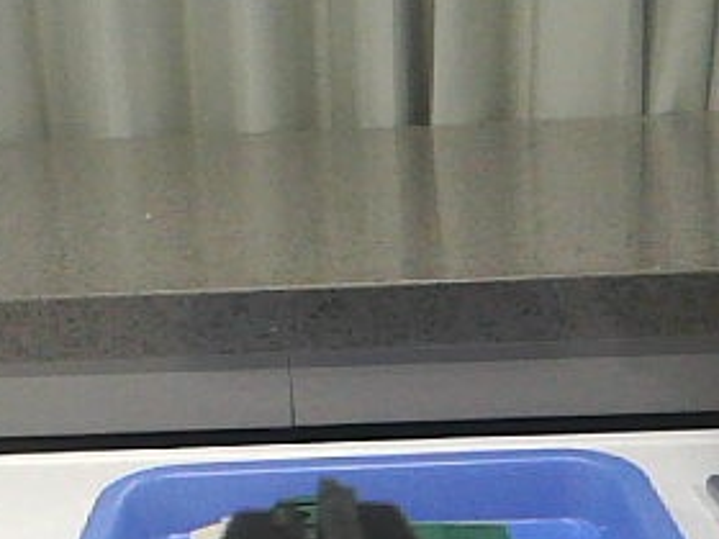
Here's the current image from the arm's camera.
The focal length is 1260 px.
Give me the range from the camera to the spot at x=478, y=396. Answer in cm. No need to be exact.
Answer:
About 75 cm.
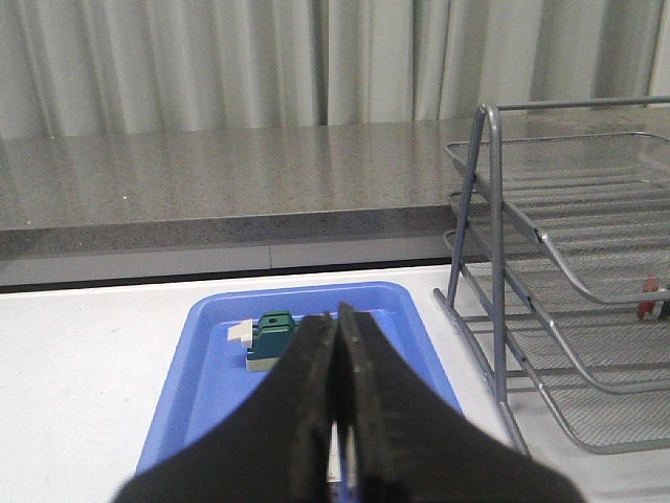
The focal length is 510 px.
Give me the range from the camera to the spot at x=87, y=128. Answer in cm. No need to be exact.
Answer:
About 123 cm.
